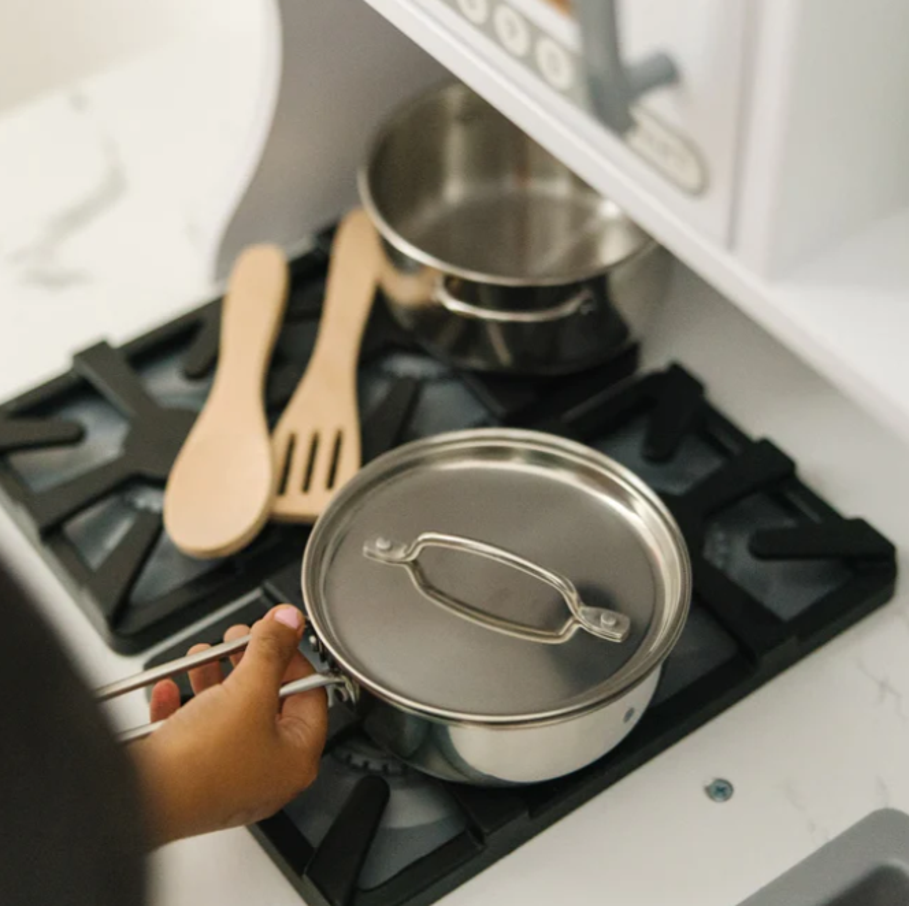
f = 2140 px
Input: Width across the stainless steel saucepan located at 490,602, please.
Output: 12.2 cm
Input: Do you know how wide the pot rim located at 468,719 is?
Output: 13.4 cm
Input: How far is the stainless steel saucepan located at 490,602 to the pot handle located at 508,559?
Output: 2.6 cm
Input: Say the depth of the pot handle located at 508,559.
Output: 71.8 cm
